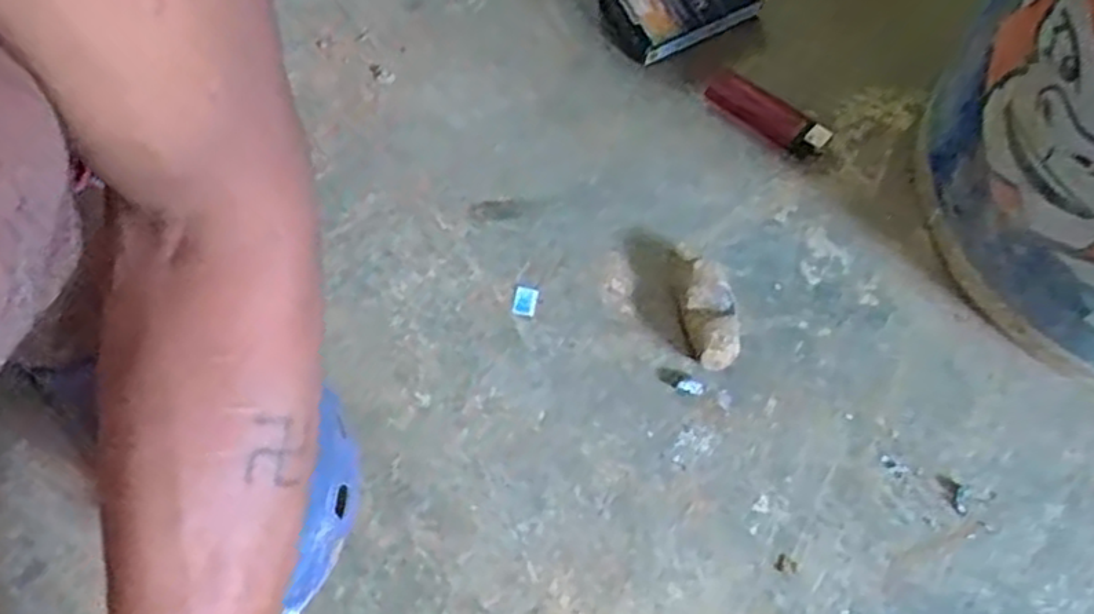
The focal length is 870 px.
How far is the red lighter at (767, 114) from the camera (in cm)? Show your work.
Opposite edges: (708, 80), (822, 150)
Physical span ≈ 8.3 cm
Span in the image = √((822 − 708)² + (150 − 80)²) = 134 px
Depth = focal length × physical span ÷ span in the image = 870 × 8.3 ÷ 134 = 53.9 cm
